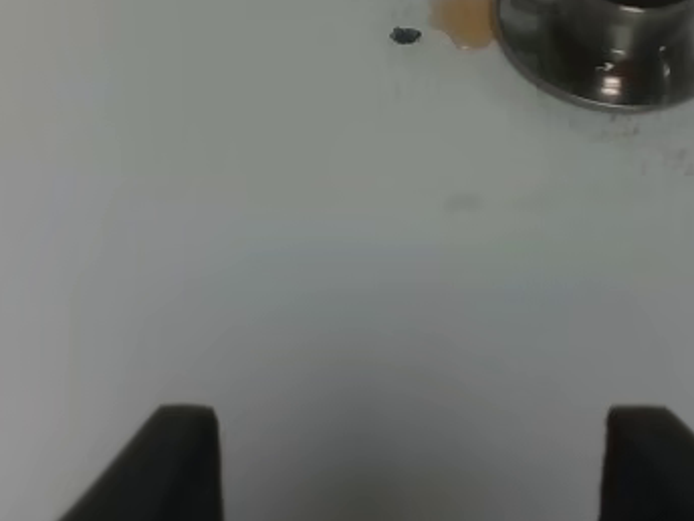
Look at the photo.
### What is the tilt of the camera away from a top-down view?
about 30°

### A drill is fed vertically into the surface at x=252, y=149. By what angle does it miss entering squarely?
about 0°

